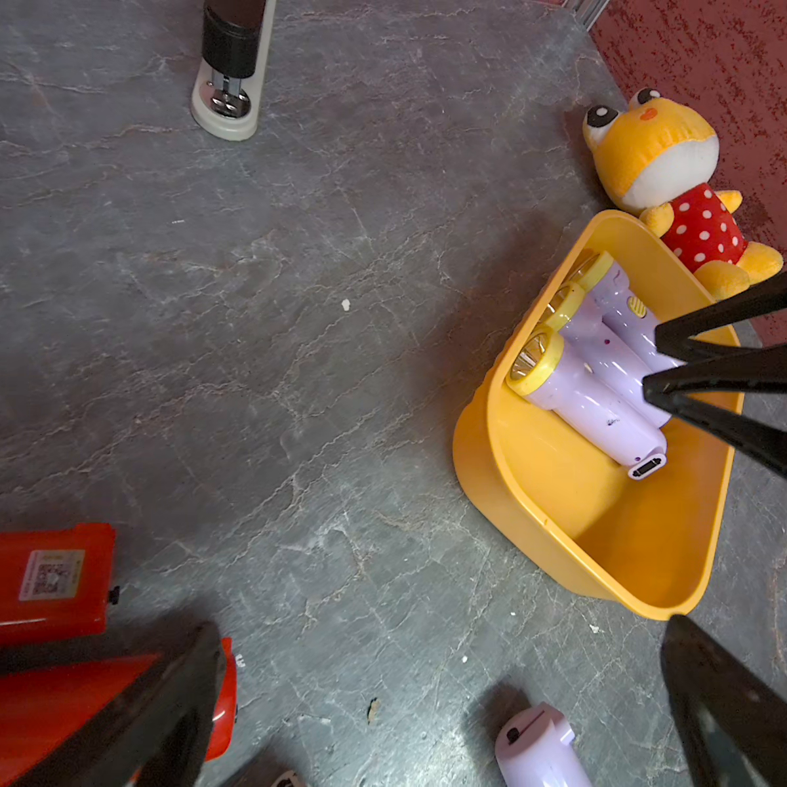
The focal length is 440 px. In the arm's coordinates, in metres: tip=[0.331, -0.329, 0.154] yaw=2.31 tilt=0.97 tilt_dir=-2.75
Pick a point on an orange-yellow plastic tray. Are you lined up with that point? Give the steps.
Orange-yellow plastic tray: pixel (620, 536)
Where the gripper would land if it went straight down: (310, 619)
Offset right in the picture: about 0.200 m
Offset up in the picture: about 0.044 m
Picture right, in the arm's axes = (cos(yaw), sin(yaw)) = (cos(2.31), sin(2.31)) = (-0.674, 0.739)
Picture up, in the arm's axes = (-sin(yaw), cos(yaw)) = (-0.739, -0.674)
Move = offset right * picture right + offset up * picture up = 0.200 * (-0.674, 0.739) + 0.044 * (-0.739, -0.674) = (-0.167, 0.118) m
Goal = tip + move = (0.331, -0.329) + (-0.167, 0.118) = (0.164, -0.211) m
Distance to move = sqrt((-0.167)^2 + 0.118^2) = 0.204 m
Lined up (within 0.02 m)? 0.204 >= 0.02, so no
